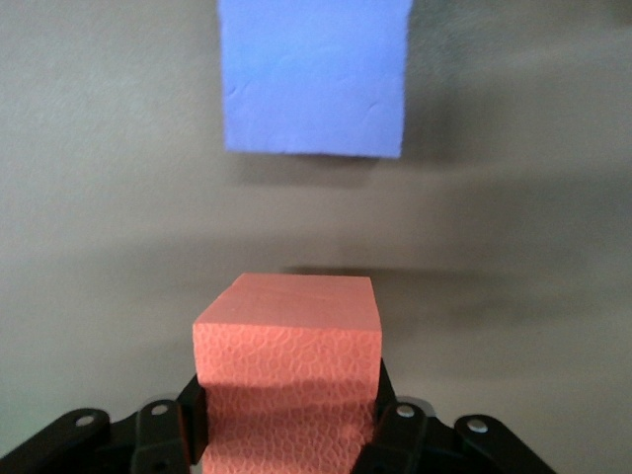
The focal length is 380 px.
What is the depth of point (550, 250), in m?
0.19
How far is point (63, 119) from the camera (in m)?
0.19
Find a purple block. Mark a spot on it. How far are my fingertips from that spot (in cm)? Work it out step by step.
Where the fingertips would meet: at (295, 385), depth ≈ 16.4 cm
Purple block: at (315, 74), depth ≈ 14.0 cm
Forward = object depth − fingertip depth = 14.0 − 16.4 = -2.4 cm
Right of the fingertips ≈ 0.9 cm
Down from the fingertips ≈ -12.3 cm
Total distance = √(forward² + right² + down²) = √((-2.4)² + 0.9² + (-12.3)²) = 12.6 cm
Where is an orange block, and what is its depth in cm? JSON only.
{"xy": [287, 337], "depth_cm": 11.4}
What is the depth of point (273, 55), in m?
0.14
